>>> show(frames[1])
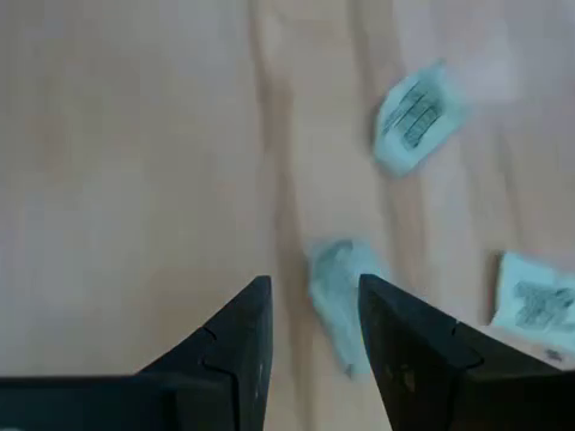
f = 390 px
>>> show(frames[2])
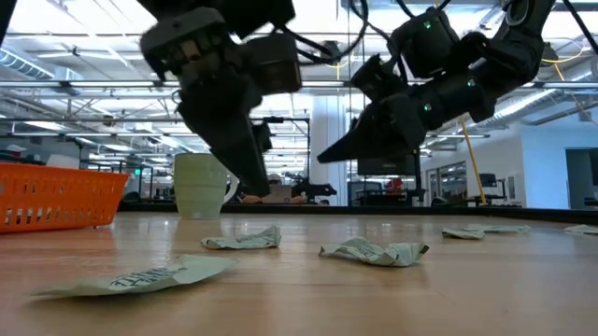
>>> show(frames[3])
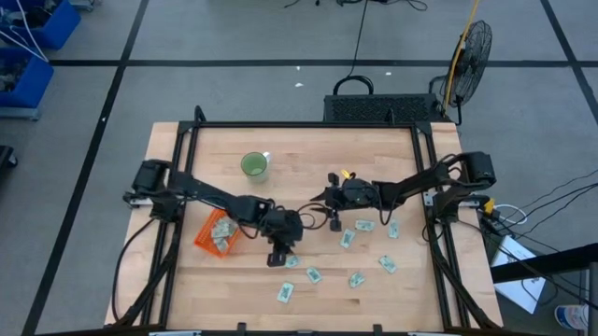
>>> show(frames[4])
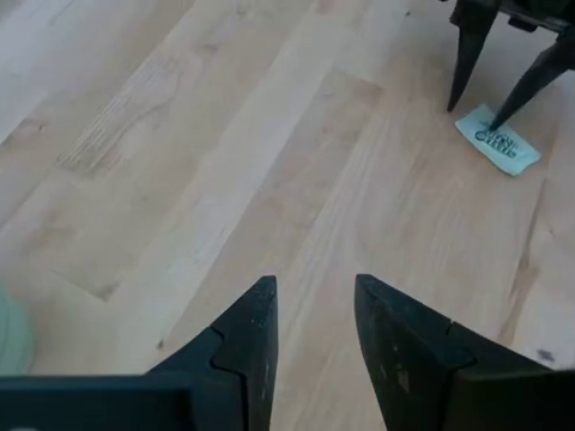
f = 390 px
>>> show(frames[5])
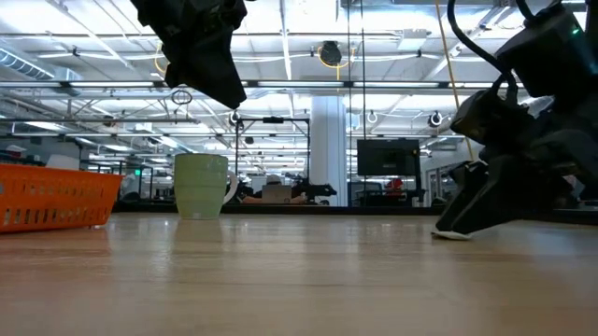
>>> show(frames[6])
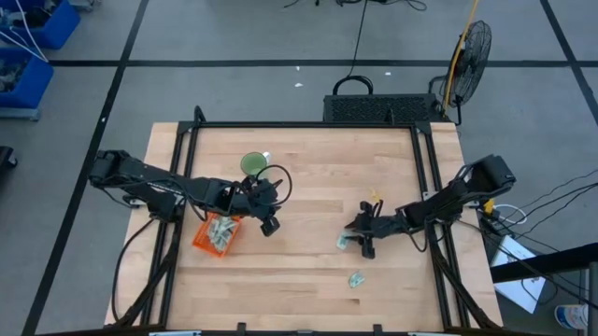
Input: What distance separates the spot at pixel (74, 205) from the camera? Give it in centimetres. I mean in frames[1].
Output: Looks like 12.9 centimeters.
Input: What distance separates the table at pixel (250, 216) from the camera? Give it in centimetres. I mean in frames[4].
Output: I'd say 27.2 centimeters.
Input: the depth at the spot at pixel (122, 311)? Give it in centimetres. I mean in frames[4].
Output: 24.2 centimeters from the camera.
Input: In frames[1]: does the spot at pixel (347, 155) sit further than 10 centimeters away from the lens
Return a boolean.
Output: true
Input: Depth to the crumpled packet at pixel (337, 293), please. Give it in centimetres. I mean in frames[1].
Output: I'd say 14.7 centimeters.
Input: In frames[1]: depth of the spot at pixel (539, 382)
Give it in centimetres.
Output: About 4.3 centimeters.
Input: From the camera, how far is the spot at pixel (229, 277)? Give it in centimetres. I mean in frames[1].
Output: It's roughly 14.0 centimeters from the lens.
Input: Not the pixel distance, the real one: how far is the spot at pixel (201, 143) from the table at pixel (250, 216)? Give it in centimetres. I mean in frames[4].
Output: About 7.1 centimeters apart.
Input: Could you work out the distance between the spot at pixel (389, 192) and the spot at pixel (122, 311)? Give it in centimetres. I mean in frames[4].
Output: 20.1 centimeters
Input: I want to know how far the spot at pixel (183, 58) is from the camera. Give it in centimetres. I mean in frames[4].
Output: It's 32.4 centimeters away.
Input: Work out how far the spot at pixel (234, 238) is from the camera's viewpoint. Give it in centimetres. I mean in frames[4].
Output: About 26.5 centimeters.
